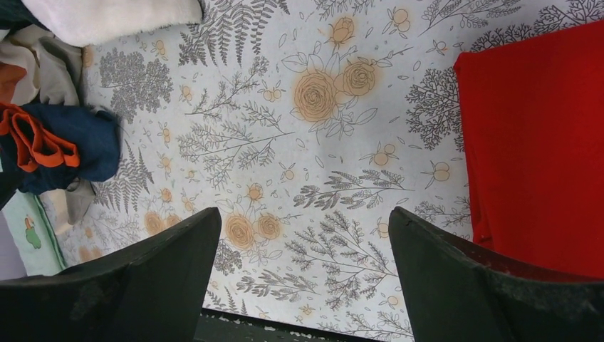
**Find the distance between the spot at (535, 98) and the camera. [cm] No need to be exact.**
18

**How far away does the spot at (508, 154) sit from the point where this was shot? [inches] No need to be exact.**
7

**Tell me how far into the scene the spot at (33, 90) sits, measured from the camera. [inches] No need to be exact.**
16

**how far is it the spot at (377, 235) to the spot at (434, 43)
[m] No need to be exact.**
0.16

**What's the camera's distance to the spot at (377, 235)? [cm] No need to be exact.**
27

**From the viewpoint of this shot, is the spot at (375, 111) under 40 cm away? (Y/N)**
Y

